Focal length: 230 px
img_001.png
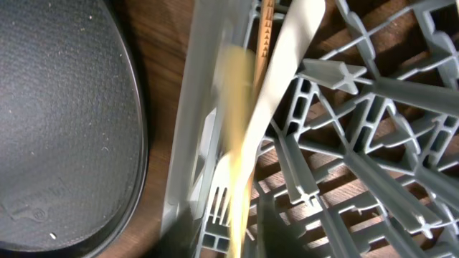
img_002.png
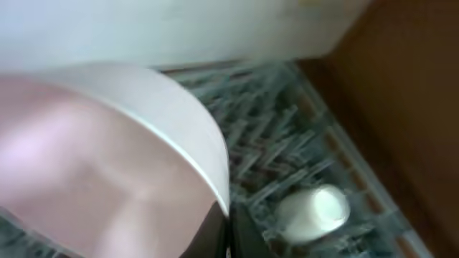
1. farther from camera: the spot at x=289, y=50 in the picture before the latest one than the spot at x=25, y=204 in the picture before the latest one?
No.
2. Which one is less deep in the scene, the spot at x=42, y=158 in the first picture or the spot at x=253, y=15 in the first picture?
The spot at x=253, y=15 in the first picture.
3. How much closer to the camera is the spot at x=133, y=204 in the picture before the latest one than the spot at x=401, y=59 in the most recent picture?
0.271 meters.
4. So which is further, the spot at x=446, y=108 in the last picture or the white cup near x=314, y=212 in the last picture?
The spot at x=446, y=108 in the last picture.
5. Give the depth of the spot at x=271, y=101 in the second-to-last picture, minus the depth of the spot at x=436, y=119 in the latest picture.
-0.305 meters.
